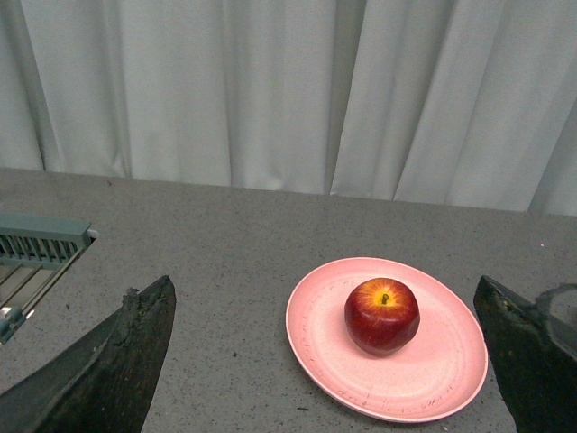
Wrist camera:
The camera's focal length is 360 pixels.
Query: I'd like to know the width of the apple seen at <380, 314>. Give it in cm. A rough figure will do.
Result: Just about 8 centimetres.
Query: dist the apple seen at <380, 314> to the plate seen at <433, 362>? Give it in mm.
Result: About 96 millimetres, straight-line.
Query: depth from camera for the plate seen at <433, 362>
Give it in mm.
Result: The camera is 401 millimetres from the plate seen at <433, 362>.
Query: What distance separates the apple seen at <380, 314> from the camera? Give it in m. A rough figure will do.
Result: It's about 0.37 metres away.
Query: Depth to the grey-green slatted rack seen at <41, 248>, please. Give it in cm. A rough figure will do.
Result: Looks like 61 centimetres.
